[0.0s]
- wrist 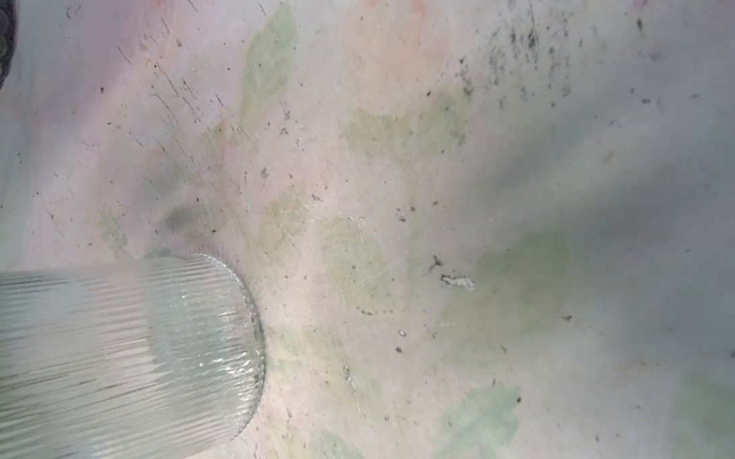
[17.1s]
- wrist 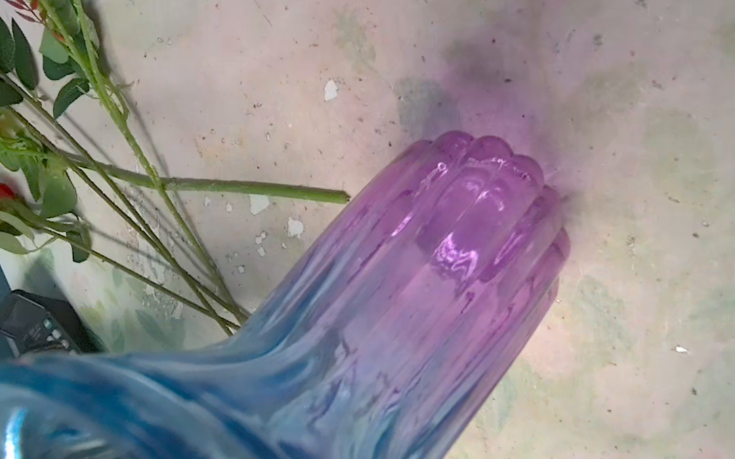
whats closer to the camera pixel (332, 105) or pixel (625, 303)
pixel (625, 303)
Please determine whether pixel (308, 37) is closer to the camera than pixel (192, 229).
yes
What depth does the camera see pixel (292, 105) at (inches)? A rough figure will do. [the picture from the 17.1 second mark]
12
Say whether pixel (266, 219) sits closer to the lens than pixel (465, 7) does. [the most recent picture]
no
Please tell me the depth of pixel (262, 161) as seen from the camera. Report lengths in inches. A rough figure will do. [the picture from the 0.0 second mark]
8
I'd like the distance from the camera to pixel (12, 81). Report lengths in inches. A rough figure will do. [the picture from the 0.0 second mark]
14
